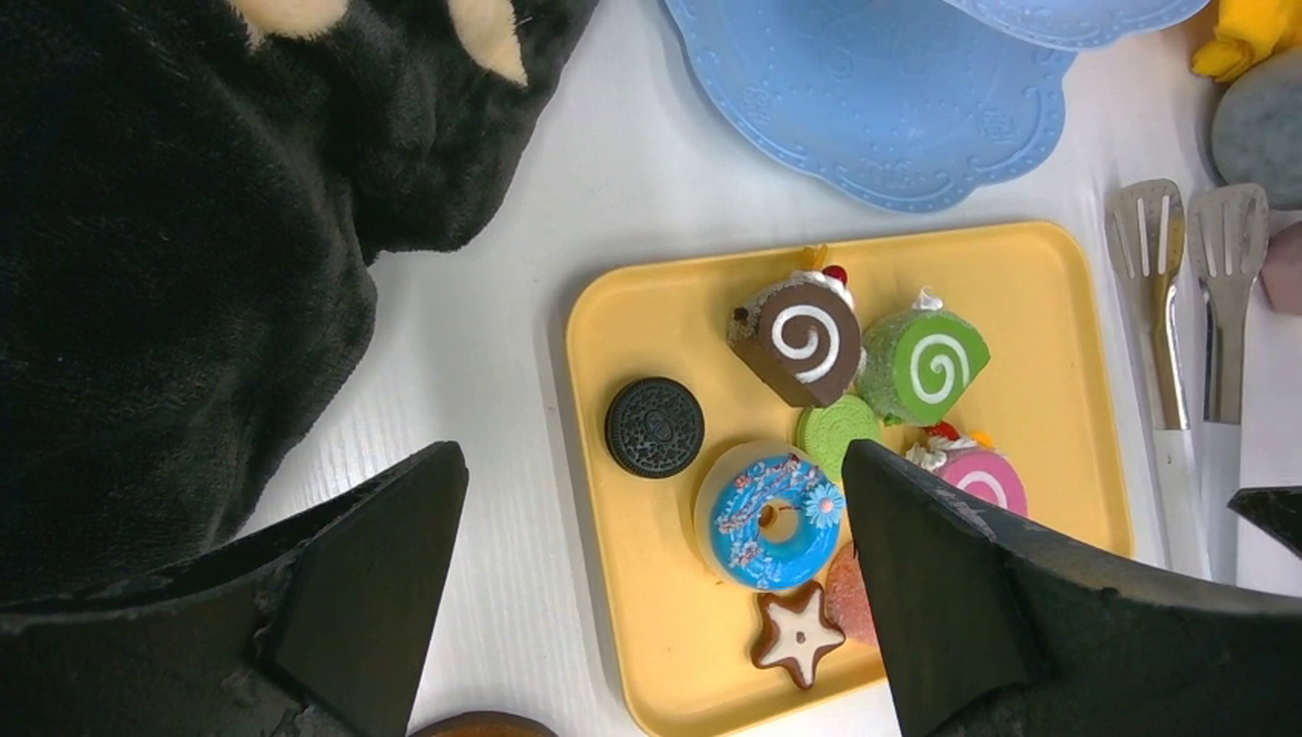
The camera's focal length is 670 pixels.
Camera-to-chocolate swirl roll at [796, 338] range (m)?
roughly 0.300m

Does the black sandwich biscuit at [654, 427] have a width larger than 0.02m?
yes

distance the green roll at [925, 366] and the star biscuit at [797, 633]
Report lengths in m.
roughly 0.143m

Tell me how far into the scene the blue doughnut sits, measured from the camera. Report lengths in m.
roughly 0.313m

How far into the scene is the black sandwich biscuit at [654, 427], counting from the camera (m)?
roughly 0.301m

